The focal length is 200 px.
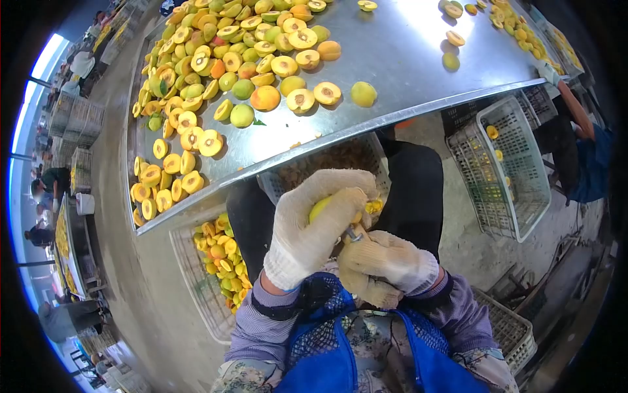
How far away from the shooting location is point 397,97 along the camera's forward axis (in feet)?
1.366

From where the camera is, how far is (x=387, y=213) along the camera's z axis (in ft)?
1.373

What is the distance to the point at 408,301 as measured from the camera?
0.222 m

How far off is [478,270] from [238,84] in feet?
3.876

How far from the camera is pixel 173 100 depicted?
1.496 feet

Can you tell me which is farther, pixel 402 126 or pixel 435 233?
pixel 402 126

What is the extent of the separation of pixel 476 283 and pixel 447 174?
56.4cm

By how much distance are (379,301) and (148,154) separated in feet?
2.539

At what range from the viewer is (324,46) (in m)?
0.410

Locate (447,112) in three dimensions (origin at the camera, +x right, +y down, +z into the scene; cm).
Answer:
(60.3, -35.3, 74.2)

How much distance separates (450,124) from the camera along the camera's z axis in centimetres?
73.1

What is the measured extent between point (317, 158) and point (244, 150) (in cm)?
31.5

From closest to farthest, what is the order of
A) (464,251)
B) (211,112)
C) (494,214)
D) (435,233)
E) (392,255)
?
(392,255)
(435,233)
(211,112)
(494,214)
(464,251)

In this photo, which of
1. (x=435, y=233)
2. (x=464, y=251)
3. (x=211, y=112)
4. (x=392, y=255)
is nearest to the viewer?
(x=392, y=255)

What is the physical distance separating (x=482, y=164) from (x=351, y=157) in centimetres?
52.3

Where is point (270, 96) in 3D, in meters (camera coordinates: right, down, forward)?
(-0.109, -0.214, 0.425)

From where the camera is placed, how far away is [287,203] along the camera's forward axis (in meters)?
0.170

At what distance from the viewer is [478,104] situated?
2.330 ft

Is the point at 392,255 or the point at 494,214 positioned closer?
the point at 392,255

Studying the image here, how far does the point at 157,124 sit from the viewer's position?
0.496m

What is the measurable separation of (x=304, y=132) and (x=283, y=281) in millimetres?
337

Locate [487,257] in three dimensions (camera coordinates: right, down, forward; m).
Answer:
(0.809, 0.325, 0.659)

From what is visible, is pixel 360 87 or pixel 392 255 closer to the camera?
pixel 392 255
